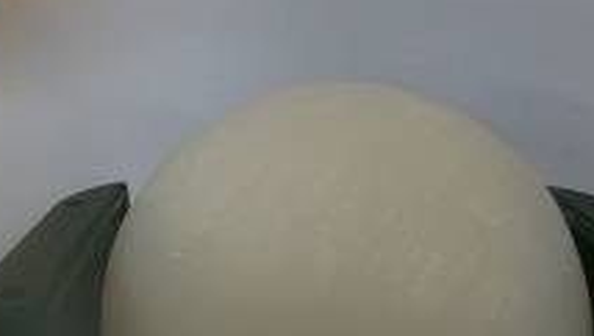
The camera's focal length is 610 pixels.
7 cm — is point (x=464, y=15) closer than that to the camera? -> no
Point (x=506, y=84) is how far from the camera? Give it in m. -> 0.145
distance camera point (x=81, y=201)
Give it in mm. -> 90
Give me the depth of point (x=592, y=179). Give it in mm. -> 135
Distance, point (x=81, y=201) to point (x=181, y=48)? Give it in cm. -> 7.7
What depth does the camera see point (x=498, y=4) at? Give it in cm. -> 15.3
